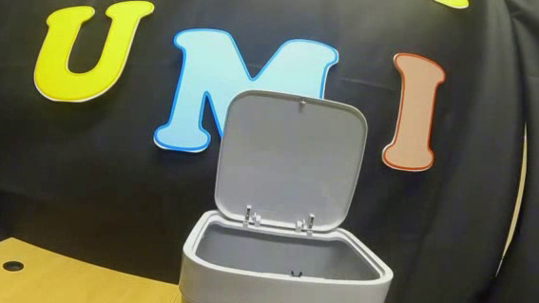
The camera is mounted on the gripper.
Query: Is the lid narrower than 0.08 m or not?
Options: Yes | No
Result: No
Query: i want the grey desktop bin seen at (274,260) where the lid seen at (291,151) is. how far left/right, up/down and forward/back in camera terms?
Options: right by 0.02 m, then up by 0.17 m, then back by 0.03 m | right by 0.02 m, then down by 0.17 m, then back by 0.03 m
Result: right by 0.02 m, then up by 0.17 m, then back by 0.03 m
